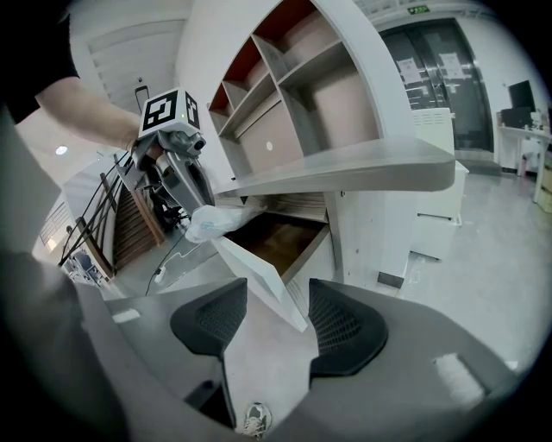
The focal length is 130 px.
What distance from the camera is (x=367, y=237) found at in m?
0.219

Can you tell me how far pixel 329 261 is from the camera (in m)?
0.145

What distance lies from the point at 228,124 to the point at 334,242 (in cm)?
85.3

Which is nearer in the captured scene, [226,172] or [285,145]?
[285,145]

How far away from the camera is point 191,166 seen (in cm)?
18.0

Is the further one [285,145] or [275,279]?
[285,145]

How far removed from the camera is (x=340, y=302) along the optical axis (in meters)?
0.065

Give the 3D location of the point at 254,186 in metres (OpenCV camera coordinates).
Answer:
(-0.023, -0.029, 0.123)

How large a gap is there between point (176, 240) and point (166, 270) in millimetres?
916

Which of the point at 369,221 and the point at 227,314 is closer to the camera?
the point at 227,314

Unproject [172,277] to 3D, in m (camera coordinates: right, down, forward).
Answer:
(-0.833, 0.487, 0.812)

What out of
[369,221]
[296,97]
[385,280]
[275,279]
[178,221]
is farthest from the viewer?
[178,221]

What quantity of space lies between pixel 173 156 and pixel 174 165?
1.5 centimetres

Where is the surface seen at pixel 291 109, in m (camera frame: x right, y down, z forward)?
(0.046, -0.366, 0.370)

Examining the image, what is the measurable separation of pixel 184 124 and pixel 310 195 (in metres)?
0.189

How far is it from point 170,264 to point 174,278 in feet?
1.094

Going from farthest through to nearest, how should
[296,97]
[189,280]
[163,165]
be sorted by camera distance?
[189,280] > [296,97] > [163,165]

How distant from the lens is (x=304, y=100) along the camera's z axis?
0.404 m

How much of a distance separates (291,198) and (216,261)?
918 mm

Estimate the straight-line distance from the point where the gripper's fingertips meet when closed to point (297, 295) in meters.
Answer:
0.036

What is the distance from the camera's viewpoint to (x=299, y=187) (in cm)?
8.1

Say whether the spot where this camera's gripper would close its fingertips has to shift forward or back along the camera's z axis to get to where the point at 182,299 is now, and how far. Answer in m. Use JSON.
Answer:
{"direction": "back", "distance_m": 0.053}

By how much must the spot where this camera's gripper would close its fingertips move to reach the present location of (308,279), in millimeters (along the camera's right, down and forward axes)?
(38, 10, 14)

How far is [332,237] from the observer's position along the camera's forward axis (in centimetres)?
14.0

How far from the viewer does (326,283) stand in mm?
94

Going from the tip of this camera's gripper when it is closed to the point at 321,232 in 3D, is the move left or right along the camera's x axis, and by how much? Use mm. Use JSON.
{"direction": "right", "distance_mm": 56}

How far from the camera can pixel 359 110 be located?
1.006 feet
